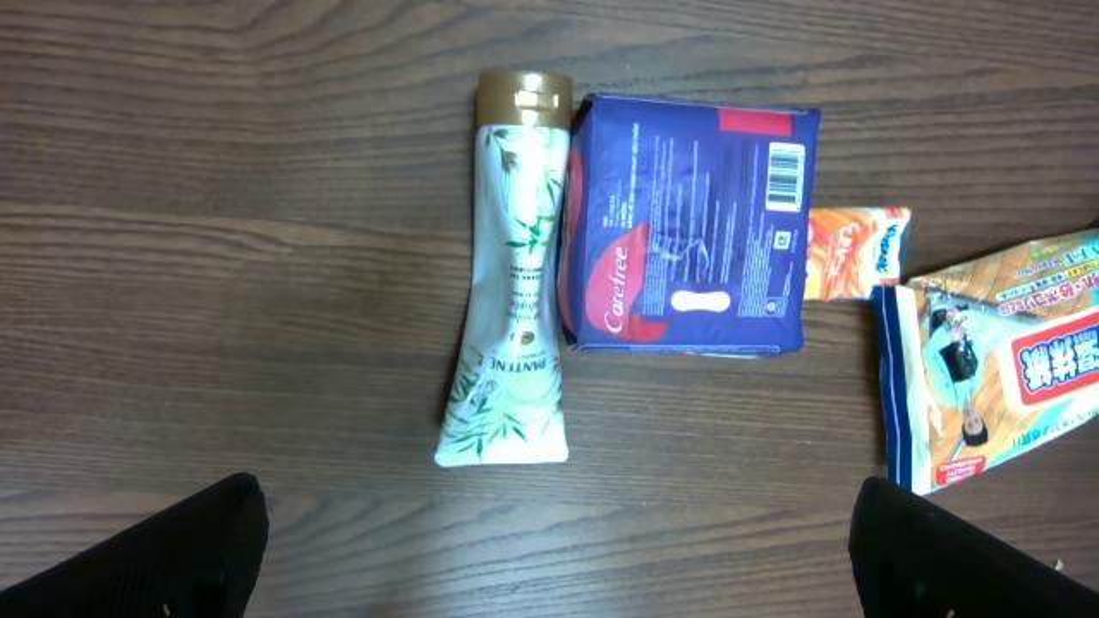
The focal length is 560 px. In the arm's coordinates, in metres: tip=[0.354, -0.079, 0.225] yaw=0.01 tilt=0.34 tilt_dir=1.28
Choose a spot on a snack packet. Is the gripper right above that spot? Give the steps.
Snack packet: at (989, 323)
Where the gripper would land: (509, 329)
Gap right in the picture ~ 0.283 m
Gap up in the picture ~ -0.001 m
Picture right, in the arm's axes = (cos(yaw), sin(yaw)) = (cos(0.01), sin(0.01)) = (1.000, 0.010)
Picture up, in the arm's axes = (-sin(yaw), cos(yaw)) = (-0.010, 1.000)
Move = gap right * picture right + gap up * picture up = 0.283 * (1.000, 0.010) + (-0.001) * (-0.010, 1.000) = (0.283, 0.002) m
New position = tip + move = (0.354, -0.079) + (0.283, 0.002) = (0.637, -0.077) m
Length of the move = sqrt(0.283**2 + 0.002**2) = 0.283 m
Lined up (within 0.02 m)? 0.283 >= 0.02, so no
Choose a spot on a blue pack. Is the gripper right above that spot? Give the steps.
Blue pack: at (680, 277)
Where the gripper would land: (509, 329)
Gap right in the picture ~ 0.083 m
Gap up in the picture ~ 0.028 m
Picture right, in the arm's axes = (cos(yaw), sin(yaw)) = (cos(0.01), sin(0.01)) = (1.000, 0.010)
Picture up, in the arm's axes = (-sin(yaw), cos(yaw)) = (-0.010, 1.000)
Move = gap right * picture right + gap up * picture up = 0.083 * (1.000, 0.010) + 0.028 * (-0.010, 1.000) = (0.083, 0.029) m
New position = tip + move = (0.354, -0.079) + (0.083, 0.029) = (0.437, -0.050) m
Length of the move = sqrt(0.083**2 + 0.029**2) = 0.088 m
Lined up (within 0.02 m)? 0.088 >= 0.02, so no
